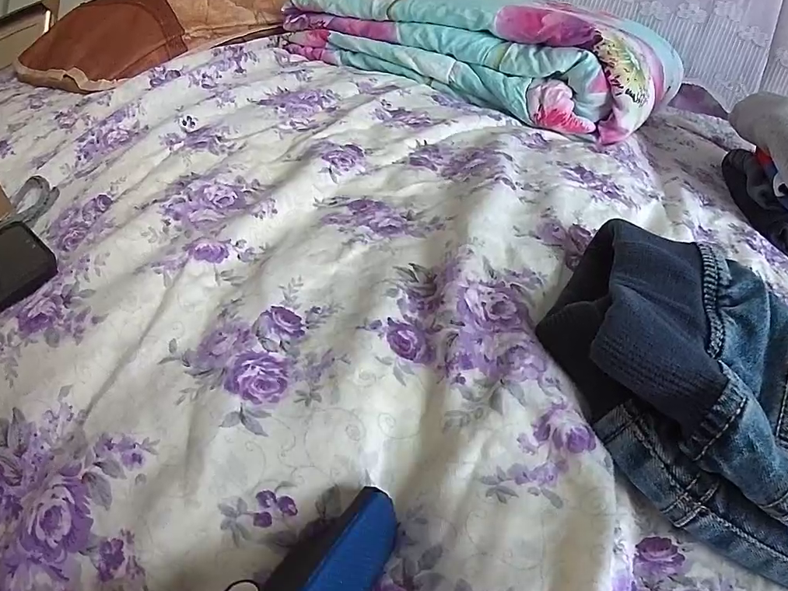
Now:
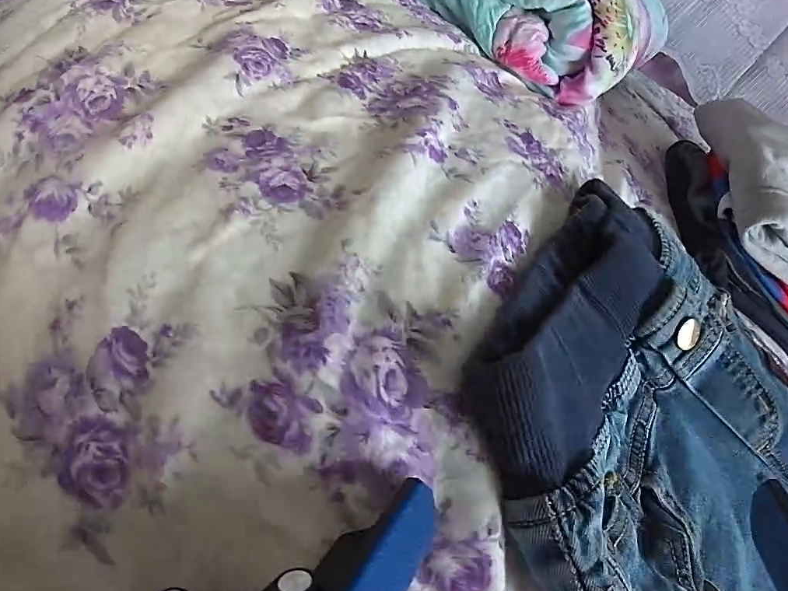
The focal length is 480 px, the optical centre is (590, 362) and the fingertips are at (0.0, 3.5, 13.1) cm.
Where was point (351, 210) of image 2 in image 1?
[448, 228]
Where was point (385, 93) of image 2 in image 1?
[451, 163]
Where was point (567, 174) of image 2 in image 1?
[623, 190]
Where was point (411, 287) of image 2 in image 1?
[506, 261]
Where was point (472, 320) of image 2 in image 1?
[555, 284]
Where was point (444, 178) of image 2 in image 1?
[518, 201]
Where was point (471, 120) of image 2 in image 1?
[528, 166]
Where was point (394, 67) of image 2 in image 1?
[452, 146]
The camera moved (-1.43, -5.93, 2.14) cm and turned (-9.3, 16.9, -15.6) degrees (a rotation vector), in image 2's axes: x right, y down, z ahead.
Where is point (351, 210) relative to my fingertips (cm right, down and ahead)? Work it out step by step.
Match in image 1: (448, 228)
Lens distortion: noticeable, but triangulation still works here
With the camera's turn undone = (448, 228) rotated by (9.3, -16.9, 15.6) degrees = (323, 50)
Disparity in y = 50 - 210 = -160 px
Pixels from centre = 50 - 362 = -312 px
Depth = (focal length * move down - pixels from centre * move ahead) / disparity = (480 * (-5.93) - (-312) * 2.14) / (-160) = (-2846.4 - (-667.68)) / (-160) = -2178.72 / (-160) = 13.6 cm
Right of the camera ≈ -7.7 cm
Down from the camera ≈ -4.9 cm
Offset = (right, down, depth) - fingertips = (-7.7, -4.9, 13.6) - (0.0, 3.5, 13.1) = (-7.7, -8.4, 0.5) cm
Between the fingers? no
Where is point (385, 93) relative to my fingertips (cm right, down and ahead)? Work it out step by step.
Match in image 1: (451, 163)
Lens distortion: too large to triangulate
Depth ≈ 19.2 cm
Right of the camera ≈ -10.1 cm
Down from the camera ≈ -13.2 cm
Offset = (right, down, depth) - fingertips = (-10.1, -13.2, 19.2) - (0.0, 3.5, 13.1) = (-10.1, -16.7, 6.1) cm
Between the fingers? no
